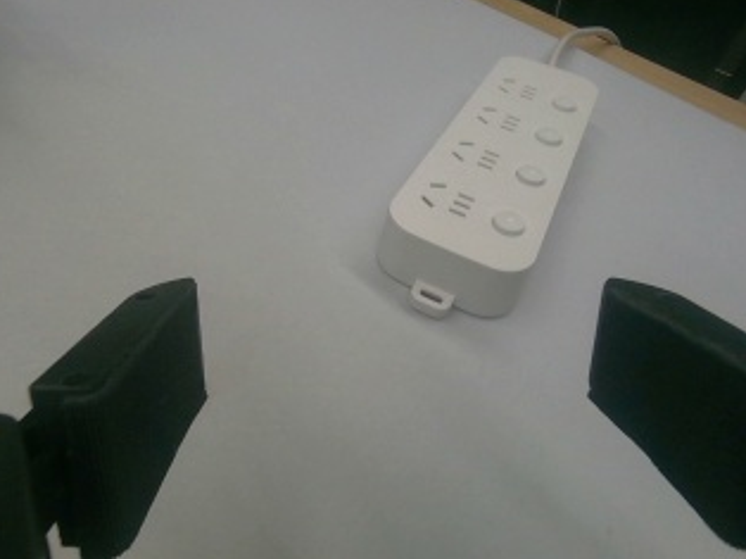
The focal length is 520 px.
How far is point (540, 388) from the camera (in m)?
0.211
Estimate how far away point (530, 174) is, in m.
0.252
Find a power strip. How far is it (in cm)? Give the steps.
Location: (483, 186)
Endpoints: (437, 141), (561, 189)
Apparent span = √((561 − 437)² + (189 − 141)²) = 133 px
Real span ≈ 6.5 cm
Distance from the camera = focal length × real span ÷ apparent span = 520 × 6.5 ÷ 133 = 25.4 cm
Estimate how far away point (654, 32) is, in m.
1.622
